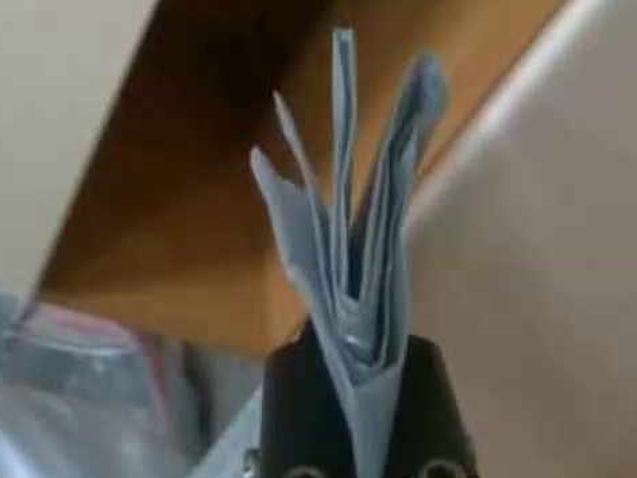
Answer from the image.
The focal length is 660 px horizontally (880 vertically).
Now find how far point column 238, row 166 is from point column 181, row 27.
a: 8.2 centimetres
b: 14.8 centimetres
b
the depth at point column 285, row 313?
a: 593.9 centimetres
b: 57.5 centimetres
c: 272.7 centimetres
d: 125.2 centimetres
b
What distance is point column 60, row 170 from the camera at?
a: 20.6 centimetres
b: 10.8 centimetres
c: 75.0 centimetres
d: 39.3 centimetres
d
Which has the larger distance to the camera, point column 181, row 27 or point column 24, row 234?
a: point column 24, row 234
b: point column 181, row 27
b
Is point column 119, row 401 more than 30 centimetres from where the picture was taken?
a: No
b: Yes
b
